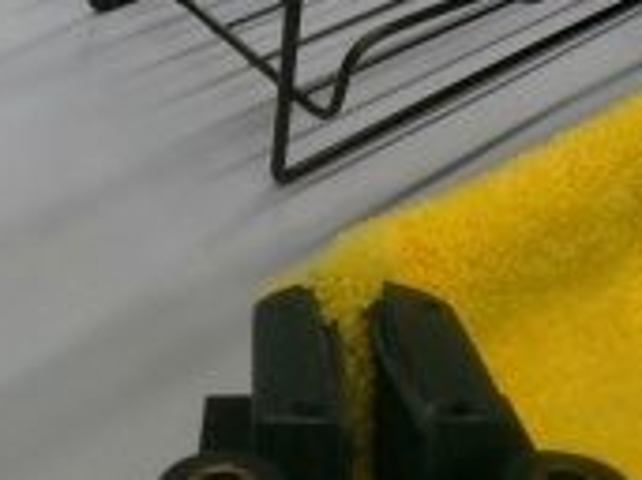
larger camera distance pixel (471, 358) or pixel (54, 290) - Pixel (54, 290).
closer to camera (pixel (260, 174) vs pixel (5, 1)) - Pixel (260, 174).
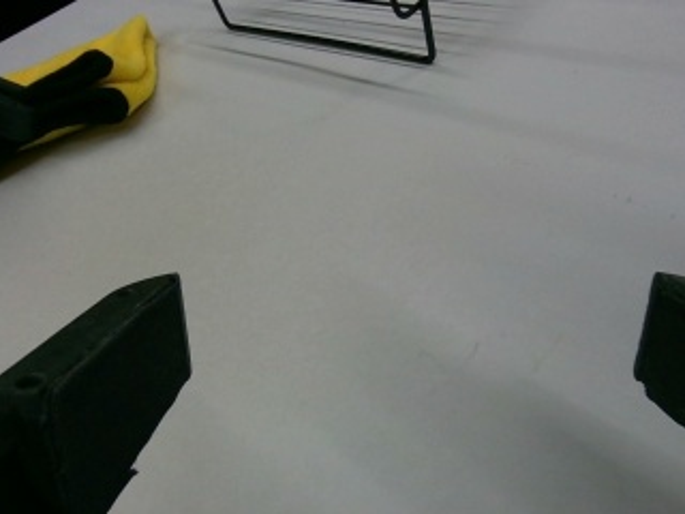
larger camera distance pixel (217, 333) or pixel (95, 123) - Pixel (95, 123).
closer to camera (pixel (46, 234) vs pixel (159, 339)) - Pixel (159, 339).
